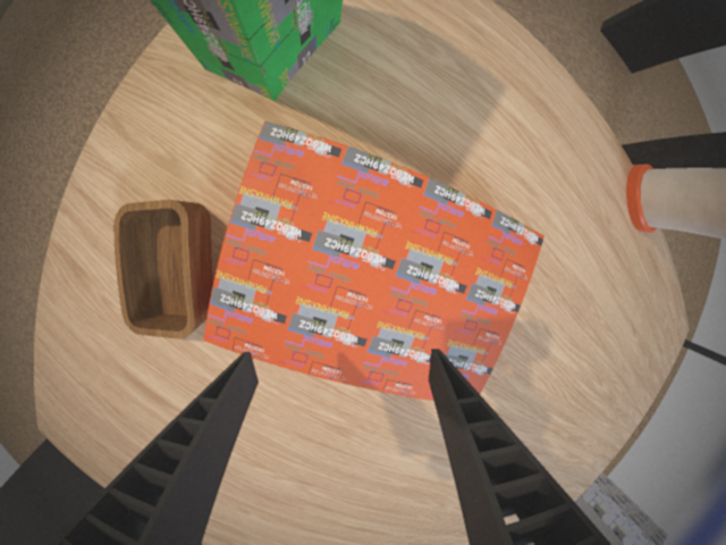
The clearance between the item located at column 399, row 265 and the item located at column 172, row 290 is 11 mm.
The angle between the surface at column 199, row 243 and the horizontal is 90°.
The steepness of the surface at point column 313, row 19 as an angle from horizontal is 90°.
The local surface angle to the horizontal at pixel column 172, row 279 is 0°.
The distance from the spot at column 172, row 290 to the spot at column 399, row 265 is 175 mm.
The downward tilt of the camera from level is 77°.
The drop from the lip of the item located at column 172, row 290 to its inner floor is 34 mm.
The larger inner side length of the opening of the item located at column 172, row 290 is 83 mm.
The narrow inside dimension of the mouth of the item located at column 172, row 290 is 55 mm.
